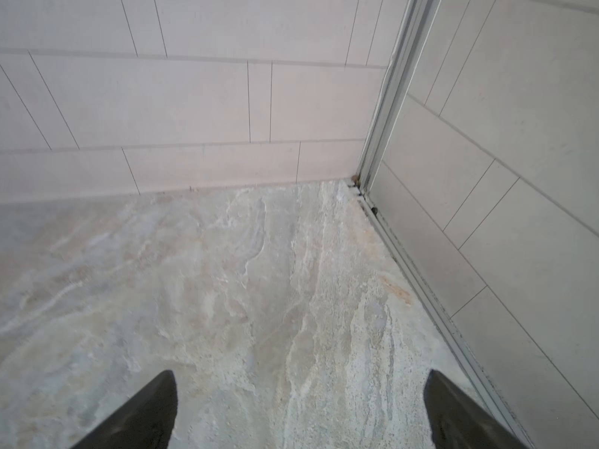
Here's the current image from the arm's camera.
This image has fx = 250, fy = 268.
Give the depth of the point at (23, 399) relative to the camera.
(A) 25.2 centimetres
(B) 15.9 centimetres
A
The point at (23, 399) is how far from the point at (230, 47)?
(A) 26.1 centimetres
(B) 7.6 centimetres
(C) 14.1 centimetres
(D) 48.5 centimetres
D
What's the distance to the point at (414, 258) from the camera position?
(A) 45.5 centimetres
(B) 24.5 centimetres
A
